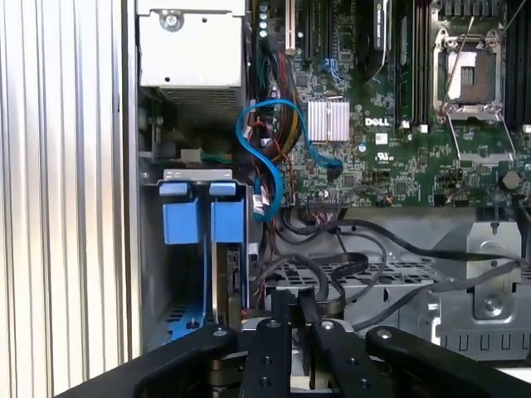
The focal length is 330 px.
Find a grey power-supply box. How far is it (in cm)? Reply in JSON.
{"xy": [192, 50], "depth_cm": 20.0}
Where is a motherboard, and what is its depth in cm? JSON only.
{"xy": [365, 141], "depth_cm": 35.5}
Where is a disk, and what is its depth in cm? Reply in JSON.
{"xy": [222, 278], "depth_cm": 22.1}
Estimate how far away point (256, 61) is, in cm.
30.7
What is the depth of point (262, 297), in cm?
27.1
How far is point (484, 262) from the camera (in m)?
0.279
